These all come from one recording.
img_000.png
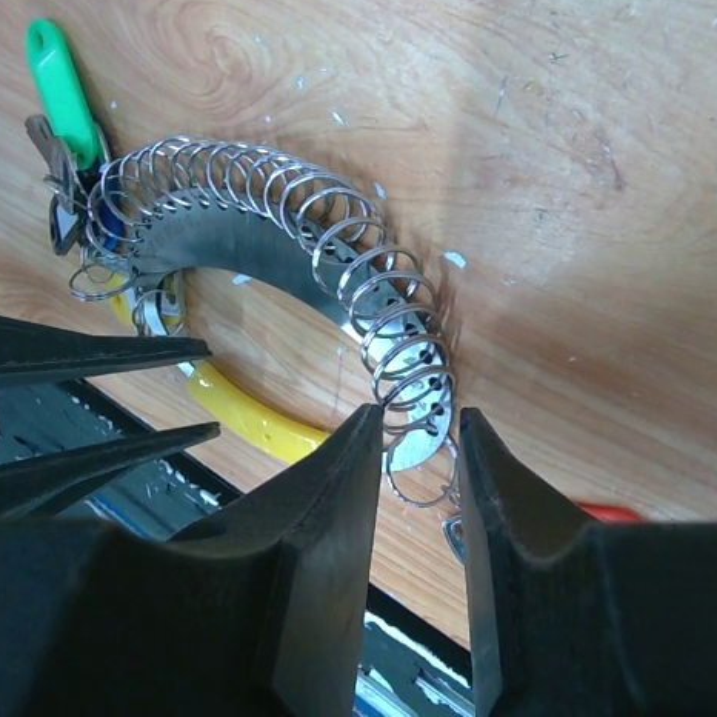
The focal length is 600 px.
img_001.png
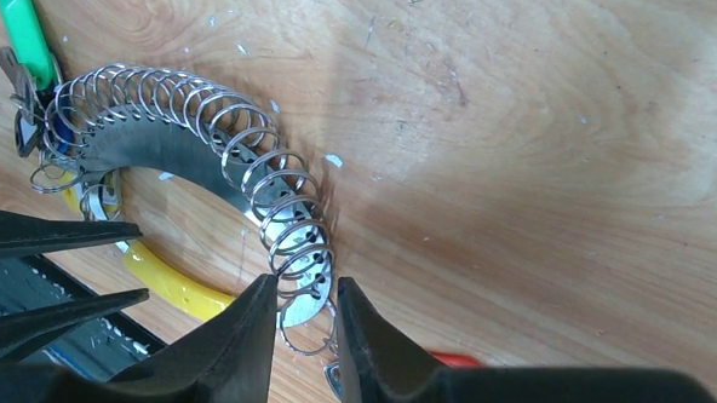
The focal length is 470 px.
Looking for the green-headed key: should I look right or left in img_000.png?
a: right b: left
b: left
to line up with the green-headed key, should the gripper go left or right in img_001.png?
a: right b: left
b: left
